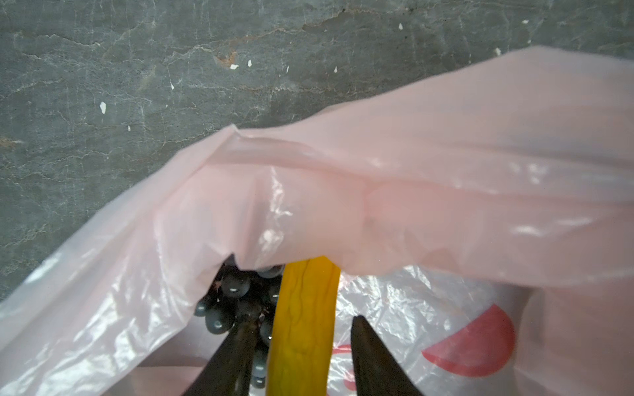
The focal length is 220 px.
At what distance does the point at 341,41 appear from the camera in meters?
0.178

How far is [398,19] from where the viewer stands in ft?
0.569

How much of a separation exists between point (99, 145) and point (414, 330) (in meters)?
0.308

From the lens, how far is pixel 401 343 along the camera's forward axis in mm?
167

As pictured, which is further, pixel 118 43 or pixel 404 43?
pixel 118 43

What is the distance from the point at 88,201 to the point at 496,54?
0.358 metres

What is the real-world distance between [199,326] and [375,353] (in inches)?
6.61

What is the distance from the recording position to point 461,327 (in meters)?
0.162

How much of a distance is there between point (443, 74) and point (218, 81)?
0.594 ft

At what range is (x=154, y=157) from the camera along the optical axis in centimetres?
19.7

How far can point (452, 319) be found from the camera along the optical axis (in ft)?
0.534

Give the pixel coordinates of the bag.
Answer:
(446, 172)

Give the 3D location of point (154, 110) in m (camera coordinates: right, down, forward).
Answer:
(-0.134, -0.074, 0.198)

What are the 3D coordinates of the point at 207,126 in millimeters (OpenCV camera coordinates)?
(-83, -58, 191)

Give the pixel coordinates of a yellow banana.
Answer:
(305,326)

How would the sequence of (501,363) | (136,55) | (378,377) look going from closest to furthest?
(378,377)
(501,363)
(136,55)

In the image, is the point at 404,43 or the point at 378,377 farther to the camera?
the point at 404,43

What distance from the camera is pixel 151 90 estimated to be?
19.9cm

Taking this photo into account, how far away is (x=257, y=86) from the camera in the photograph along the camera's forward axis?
0.186 meters
